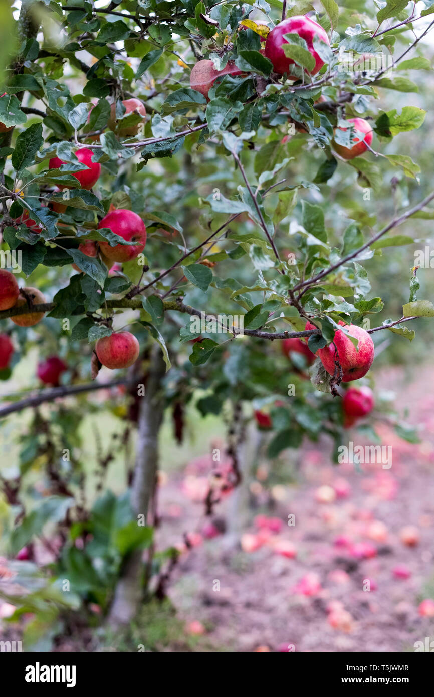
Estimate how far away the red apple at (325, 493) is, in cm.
338.7
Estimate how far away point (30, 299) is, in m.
0.97
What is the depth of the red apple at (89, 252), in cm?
89.3
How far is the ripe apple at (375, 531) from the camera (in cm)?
287.1
